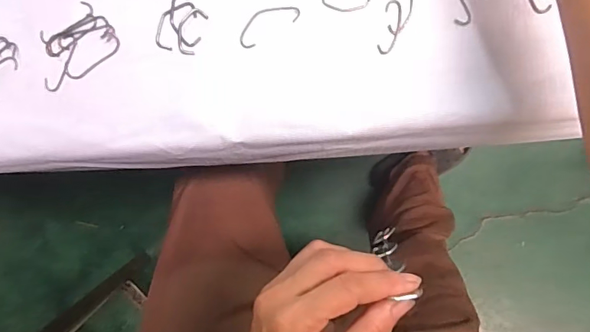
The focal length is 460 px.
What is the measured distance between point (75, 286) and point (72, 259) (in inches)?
2.82

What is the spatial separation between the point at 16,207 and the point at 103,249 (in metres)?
0.242

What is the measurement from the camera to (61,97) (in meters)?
0.327

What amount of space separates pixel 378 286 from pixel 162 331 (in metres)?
0.263

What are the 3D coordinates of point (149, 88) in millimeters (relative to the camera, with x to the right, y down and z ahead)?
(-105, -55, 323)

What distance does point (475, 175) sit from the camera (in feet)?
3.543

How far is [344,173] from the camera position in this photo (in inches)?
42.25

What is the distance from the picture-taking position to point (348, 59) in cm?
31.8

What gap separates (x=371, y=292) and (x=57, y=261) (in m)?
1.100

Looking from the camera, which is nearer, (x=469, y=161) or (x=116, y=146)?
(x=116, y=146)

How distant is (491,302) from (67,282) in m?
1.051

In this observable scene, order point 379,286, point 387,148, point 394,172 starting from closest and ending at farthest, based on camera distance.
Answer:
1. point 379,286
2. point 387,148
3. point 394,172

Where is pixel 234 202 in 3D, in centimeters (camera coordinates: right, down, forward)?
(-6.3, 3.8, 47.2)

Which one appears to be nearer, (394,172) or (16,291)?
(394,172)

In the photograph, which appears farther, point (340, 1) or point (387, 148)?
point (387, 148)

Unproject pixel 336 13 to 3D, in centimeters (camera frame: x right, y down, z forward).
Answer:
(2.9, -10.5, 31.6)

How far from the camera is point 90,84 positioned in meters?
0.326

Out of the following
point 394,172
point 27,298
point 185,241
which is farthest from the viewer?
point 27,298

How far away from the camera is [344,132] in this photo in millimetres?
324

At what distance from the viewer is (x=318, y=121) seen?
0.323m

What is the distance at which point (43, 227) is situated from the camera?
3.687 ft

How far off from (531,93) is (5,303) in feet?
4.236

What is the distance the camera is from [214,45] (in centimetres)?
32.0
